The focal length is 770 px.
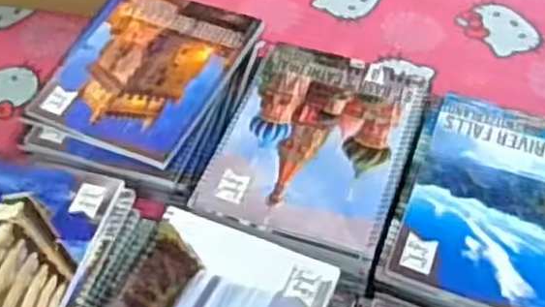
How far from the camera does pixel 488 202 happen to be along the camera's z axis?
0.629m

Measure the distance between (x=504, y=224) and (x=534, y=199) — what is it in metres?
0.036

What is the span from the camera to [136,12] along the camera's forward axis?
2.515 feet

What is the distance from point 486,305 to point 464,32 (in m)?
0.361

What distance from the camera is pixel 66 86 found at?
70.8cm

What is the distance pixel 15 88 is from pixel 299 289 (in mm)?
397

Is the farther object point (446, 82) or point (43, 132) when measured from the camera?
point (446, 82)

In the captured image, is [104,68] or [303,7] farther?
[303,7]

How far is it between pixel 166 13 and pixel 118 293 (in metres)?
0.306

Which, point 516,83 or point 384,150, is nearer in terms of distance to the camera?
point 384,150

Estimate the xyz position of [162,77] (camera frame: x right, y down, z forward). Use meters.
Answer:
(-0.103, -0.070, 0.711)

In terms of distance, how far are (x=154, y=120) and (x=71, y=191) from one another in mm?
98

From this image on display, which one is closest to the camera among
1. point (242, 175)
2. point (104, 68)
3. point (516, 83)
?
point (242, 175)

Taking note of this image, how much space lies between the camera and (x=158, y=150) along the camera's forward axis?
662 millimetres

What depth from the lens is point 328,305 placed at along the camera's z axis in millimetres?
577

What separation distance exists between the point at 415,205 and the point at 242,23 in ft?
0.841

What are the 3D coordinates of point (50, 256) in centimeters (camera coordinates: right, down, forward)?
(-17.2, 7.9, 59.8)

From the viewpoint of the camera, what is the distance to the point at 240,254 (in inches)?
23.61

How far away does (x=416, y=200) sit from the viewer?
2.070 feet

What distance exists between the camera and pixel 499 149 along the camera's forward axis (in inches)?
26.00

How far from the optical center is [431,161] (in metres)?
0.655

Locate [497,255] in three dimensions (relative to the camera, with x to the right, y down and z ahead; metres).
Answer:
(0.170, 0.077, 0.598)

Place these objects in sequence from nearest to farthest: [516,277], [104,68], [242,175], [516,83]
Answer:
[516,277]
[242,175]
[104,68]
[516,83]
